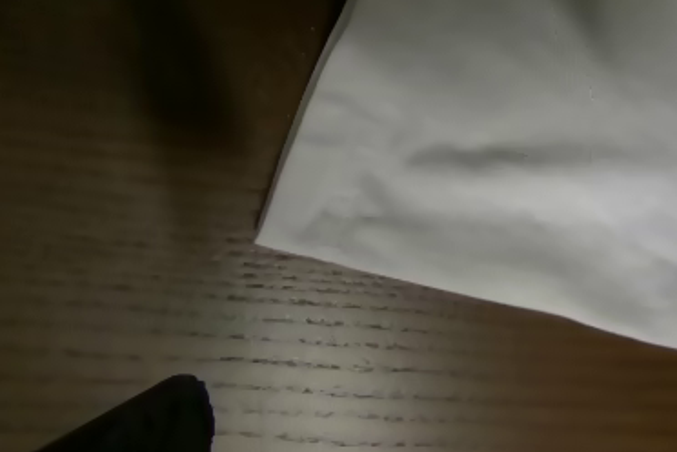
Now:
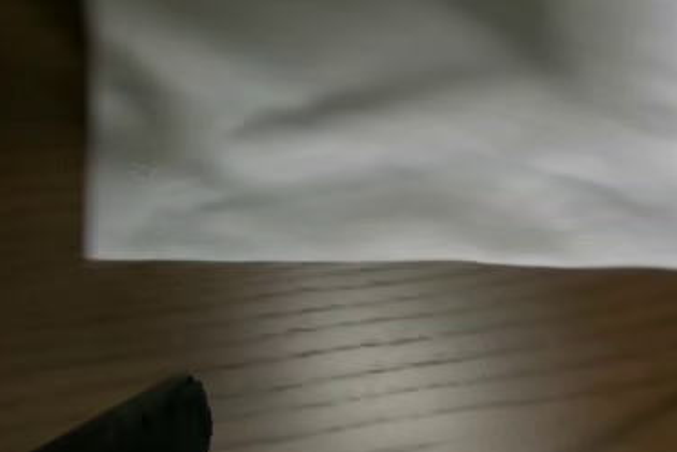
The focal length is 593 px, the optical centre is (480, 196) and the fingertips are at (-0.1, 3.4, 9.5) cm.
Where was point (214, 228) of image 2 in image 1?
[365, 240]
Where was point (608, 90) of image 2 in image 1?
out of view
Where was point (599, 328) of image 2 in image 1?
[641, 401]
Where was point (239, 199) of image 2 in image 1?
[395, 219]
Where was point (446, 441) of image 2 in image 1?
out of view
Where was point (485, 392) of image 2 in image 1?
[523, 438]
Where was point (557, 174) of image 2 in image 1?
[660, 258]
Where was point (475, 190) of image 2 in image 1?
[592, 257]
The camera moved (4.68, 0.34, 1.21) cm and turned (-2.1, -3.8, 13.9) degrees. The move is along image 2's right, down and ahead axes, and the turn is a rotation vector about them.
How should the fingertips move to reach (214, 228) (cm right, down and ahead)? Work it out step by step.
Match in image 1: (365, 240)
Lens distortion: small
Without the rotation = (365, 240) rotated by (2.1, 3.8, -13.9) degrees = (416, 239)
Parallax in x = 416 − 214 = 202 px
Pixels from centre = 416 − 480 = -64 px
Depth = (focal length × move right − pixels from centre × move ahead) ÷ parallax = (593 × 4.68 − (-64) × 1.21) ÷ 202 = (2775.24 − (-77.44)) ÷ 202 = 2852.68 ÷ 202 = 14.1 cm
Right of the camera = (x − centre x) × depth ÷ focal length = (214 − 480) × 14.1 ÷ 593 = -6.3 cm
Down from the camera = (y − centre y) × depth ÷ focal length = (228 − 196) × 14.1 ÷ 593 = 0.8 cm
Offset = (right, down, depth) − fingertips = (-6.3, 0.8, 14.1) − (-0.1, 3.4, 9.5) = (-6.2, -2.6, 4.6) cm
If I closed now, would that point be between the fingertips? no
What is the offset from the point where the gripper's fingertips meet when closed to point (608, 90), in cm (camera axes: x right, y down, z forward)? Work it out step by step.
Match in image 1: out of view, so can't triangulate
Depth by eye ≈ 15.8 cm
Right of the camera = (x − centre x) × depth ÷ focal length = (608 − 480) × 15.8 ÷ 593 = 3.4 cm
Down from the camera = (y − centre y) × depth ÷ focal length = (90 − 196) × 15.8 ÷ 593 = -2.8 cm
Offset = (right, down, depth) − fingertips = (3.4, -2.8, 15.8) − (-0.1, 3.4, 9.5) = (3.5, -6.2, 6.3) cm
If I closed now, would that point be between the fingertips? no
